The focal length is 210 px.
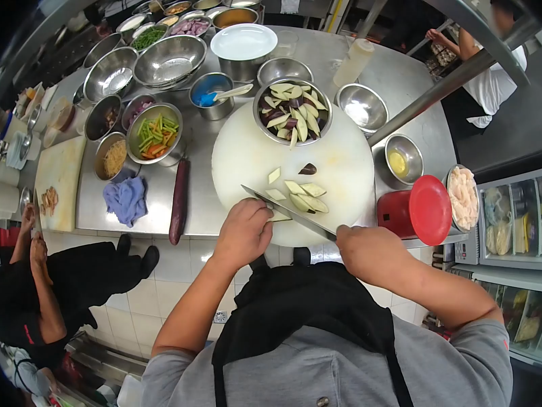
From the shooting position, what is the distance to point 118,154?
0.46 m

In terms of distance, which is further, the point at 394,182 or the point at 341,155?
the point at 394,182

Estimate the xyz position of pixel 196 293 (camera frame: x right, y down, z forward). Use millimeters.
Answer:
(-130, 152, 319)

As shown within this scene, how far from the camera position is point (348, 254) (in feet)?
0.88

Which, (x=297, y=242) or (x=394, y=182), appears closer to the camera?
(x=297, y=242)

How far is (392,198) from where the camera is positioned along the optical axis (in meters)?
0.46

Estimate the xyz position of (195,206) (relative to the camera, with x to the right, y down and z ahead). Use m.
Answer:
(-0.196, 0.006, 0.515)

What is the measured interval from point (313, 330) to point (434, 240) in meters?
0.36

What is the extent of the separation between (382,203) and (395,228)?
0.08 metres

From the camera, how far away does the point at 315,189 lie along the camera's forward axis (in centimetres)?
41.7

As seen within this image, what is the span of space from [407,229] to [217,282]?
442 mm

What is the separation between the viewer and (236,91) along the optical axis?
0.43 meters

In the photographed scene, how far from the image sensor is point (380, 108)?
492 millimetres

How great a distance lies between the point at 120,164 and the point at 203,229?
0.31 m

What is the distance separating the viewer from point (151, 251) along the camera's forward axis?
1.21m

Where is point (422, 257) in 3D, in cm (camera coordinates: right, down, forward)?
(119.0, 41.3, 128.5)

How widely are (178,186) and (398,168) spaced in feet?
2.03

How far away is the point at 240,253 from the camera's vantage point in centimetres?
34.1

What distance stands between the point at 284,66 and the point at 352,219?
467 mm

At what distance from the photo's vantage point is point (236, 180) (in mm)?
407
